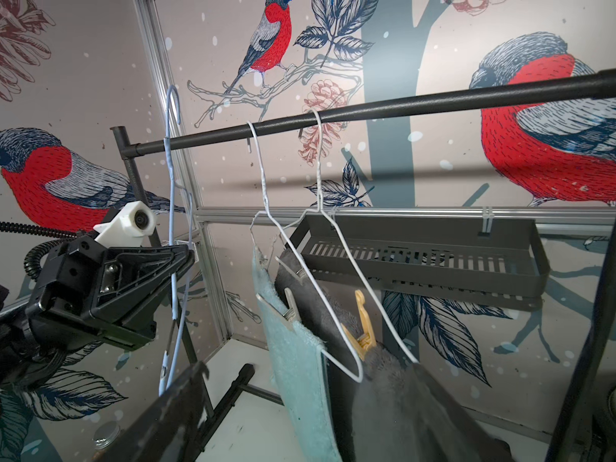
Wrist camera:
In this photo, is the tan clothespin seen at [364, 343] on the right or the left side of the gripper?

Right

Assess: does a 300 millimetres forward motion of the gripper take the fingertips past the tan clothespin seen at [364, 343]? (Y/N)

Y

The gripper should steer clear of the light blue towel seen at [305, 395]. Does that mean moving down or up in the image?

Up

